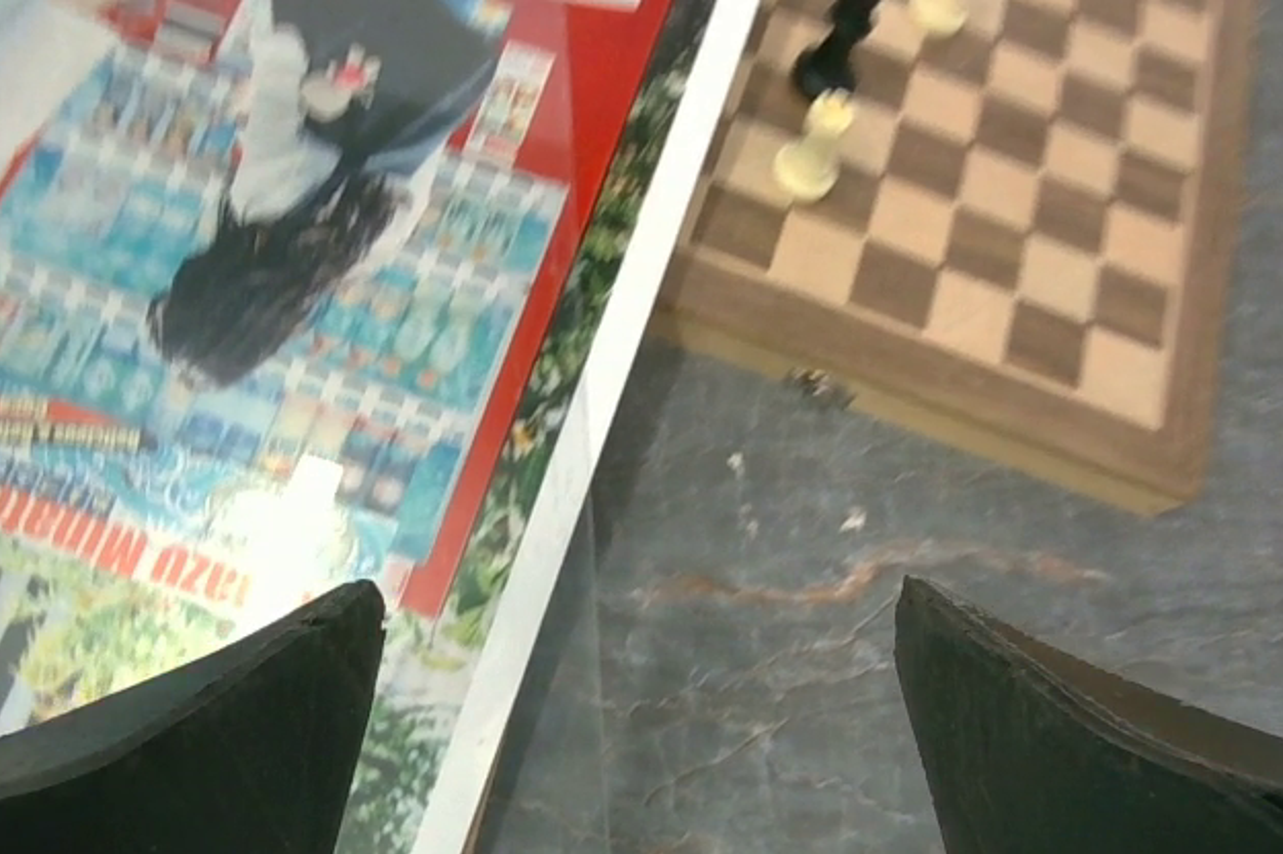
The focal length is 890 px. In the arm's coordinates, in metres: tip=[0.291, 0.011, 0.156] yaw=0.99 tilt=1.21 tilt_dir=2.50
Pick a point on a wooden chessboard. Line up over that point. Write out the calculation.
Wooden chessboard: at (988, 292)
Where the gripper would land: (568, 690)
Error right in the picture ~ 0.152 m
Error up in the picture ~ 0.144 m
Picture right, in the arm's axes = (cos(yaw), sin(yaw)) = (cos(0.99), sin(0.99)) = (0.549, 0.836)
Picture up, in the arm's axes = (-sin(yaw), cos(yaw)) = (-0.836, 0.549)
Move = error right * picture right + error up * picture up = 0.152 * (0.549, 0.836) + 0.144 * (-0.836, 0.549) = (-0.037, 0.206) m
New position = tip + move = (0.291, 0.011) + (-0.037, 0.206) = (0.254, 0.217) m
Distance to move = sqrt((-0.037)**2 + 0.206**2) = 0.209 m
Already lined up (within 0.02 m)? 0.209 >= 0.02, so no
